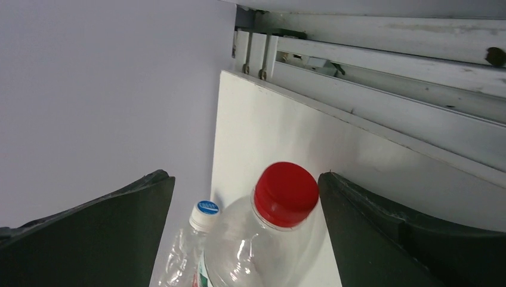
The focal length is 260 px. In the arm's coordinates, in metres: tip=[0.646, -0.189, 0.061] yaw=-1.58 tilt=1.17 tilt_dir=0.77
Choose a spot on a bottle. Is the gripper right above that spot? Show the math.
Bottle: at (181, 264)
Going straight down, the gripper lands at: (300, 165)
Offset right in the picture ≈ -0.159 m
Offset up in the picture ≈ -0.150 m
Picture right, in the arm's axes = (cos(yaw), sin(yaw)) = (cos(-1.58), sin(-1.58)) = (-0.009, -1.000)
Picture up, in the arm's axes = (-sin(yaw), cos(yaw)) = (1.000, -0.009)
Move = offset right × picture right + offset up × picture up = -0.159 × (-0.009, -1.000) + (-0.150) × (1.000, -0.009) = (-0.149, 0.160) m
Goal = tip + move = (0.646, -0.189) + (-0.149, 0.160) = (0.497, -0.029) m
Distance to move = √((-0.149)² + 0.160²) = 0.219 m
Lined up (within 0.02 m)? 0.219 ≥ 0.02, so no
